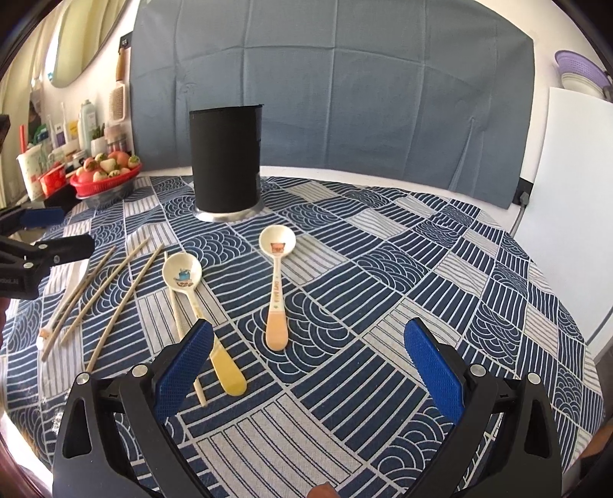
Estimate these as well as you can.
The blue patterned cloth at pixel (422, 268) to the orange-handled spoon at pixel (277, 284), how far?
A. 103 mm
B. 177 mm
B.
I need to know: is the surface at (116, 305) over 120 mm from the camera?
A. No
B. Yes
B.
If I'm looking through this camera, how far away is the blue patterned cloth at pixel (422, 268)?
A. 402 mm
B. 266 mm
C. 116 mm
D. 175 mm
B.
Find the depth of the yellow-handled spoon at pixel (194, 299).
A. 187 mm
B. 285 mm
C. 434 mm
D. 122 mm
A.
